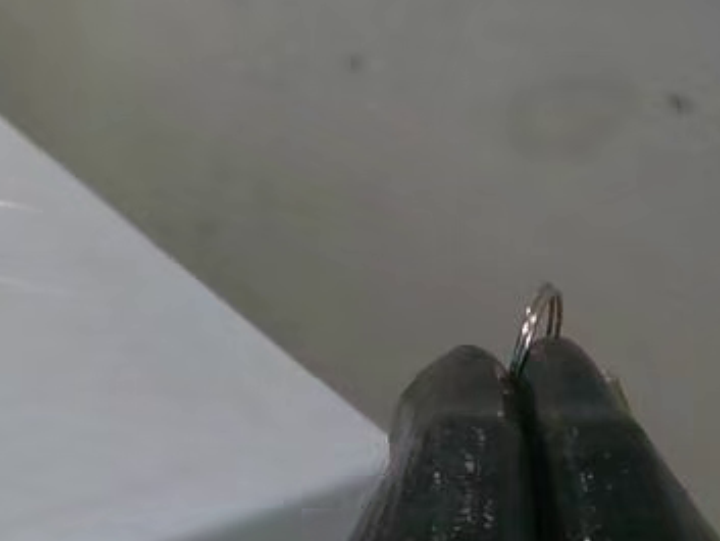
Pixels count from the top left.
<question>Has the spot at 247,384 got more than 800 millimeters of space between it and the camera? Return a boolean.</question>
<answer>false</answer>
<question>Has the spot at 659,535 got more than 100 millimeters of space between it and the camera? Return a boolean.</question>
<answer>false</answer>
<question>Has the spot at 531,227 got more than 200 millimeters of space between it and the camera? Return a boolean.</question>
<answer>true</answer>
<question>Has the spot at 496,505 got more than 100 millimeters of space between it and the camera? Return a boolean.</question>
<answer>false</answer>
<question>Has the spot at 510,107 got more than 600 millimeters of space between it and the camera? Return a boolean.</question>
<answer>false</answer>
